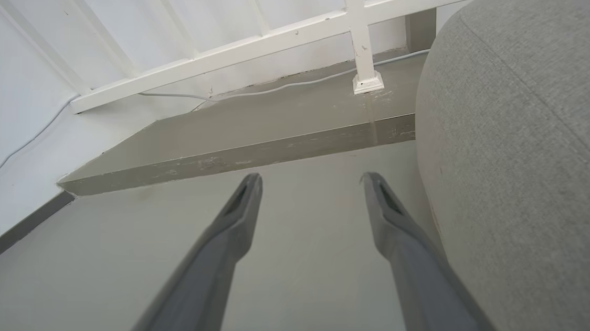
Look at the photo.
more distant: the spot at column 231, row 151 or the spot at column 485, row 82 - the spot at column 231, row 151
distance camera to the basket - basket not visible
